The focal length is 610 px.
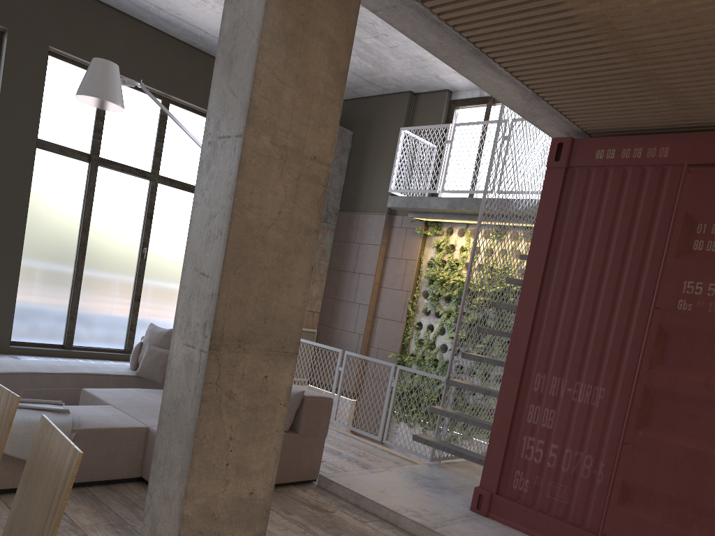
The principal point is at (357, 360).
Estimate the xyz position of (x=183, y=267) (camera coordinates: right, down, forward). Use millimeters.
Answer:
(-832, -443, 2926)

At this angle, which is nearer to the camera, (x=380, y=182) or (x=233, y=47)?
(x=233, y=47)

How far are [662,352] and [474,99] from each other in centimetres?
641

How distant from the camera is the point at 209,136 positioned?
9.30 ft

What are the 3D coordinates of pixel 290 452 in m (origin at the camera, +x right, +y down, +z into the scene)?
(-0.56, 0.77, 5.11)

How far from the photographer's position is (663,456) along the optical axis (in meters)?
4.14

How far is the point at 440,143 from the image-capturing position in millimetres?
9619

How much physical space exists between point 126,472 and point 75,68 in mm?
6952

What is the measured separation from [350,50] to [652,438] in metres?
3.14

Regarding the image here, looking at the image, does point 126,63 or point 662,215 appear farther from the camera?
point 126,63

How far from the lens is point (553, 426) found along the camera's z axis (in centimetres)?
474

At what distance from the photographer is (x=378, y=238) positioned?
399 inches

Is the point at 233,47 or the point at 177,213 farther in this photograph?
the point at 177,213

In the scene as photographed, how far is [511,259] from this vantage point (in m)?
8.69

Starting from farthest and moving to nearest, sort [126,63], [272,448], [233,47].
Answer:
[126,63], [272,448], [233,47]

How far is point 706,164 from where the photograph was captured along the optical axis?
4093mm

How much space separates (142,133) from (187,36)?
161cm

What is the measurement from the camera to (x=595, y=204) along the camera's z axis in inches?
181

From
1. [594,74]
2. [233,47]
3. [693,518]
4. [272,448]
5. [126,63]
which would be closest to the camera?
[233,47]

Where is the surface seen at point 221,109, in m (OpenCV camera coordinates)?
(-0.62, -1.14, 2.78)

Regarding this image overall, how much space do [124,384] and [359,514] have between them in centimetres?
307

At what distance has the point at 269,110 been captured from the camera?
2.71 meters

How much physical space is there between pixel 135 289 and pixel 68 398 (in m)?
4.29
